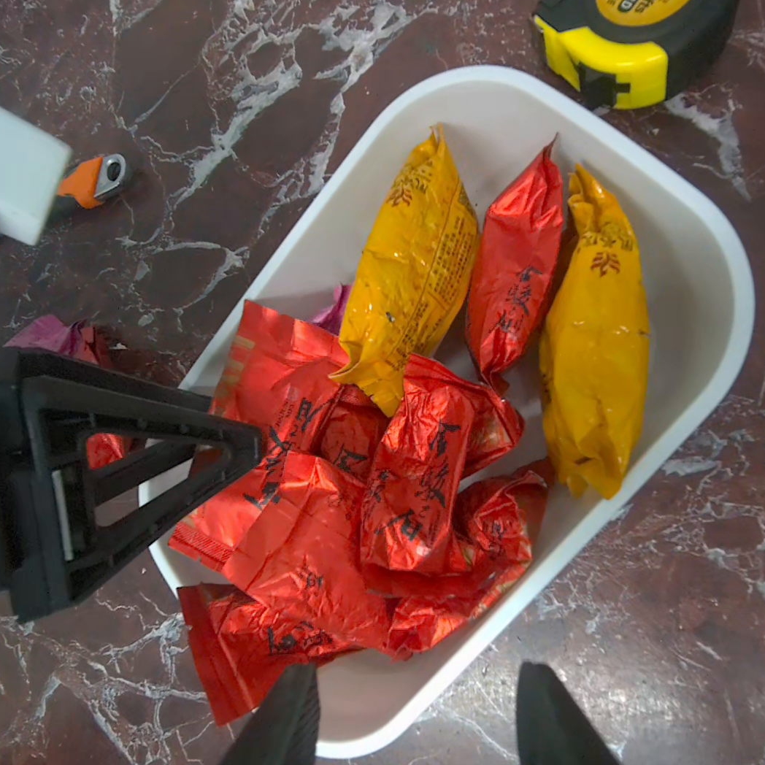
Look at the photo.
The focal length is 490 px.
Q: With respect to the yellow tape measure, does a rightward slide of the gripper in the camera image move it toward it or away from it?
(a) away from it (b) toward it
A: (b)
Q: If the yellow tape measure were moved to the opposite side of the gripper, would it then be to the left of the gripper from the camera's view?
(a) no (b) yes
A: (b)
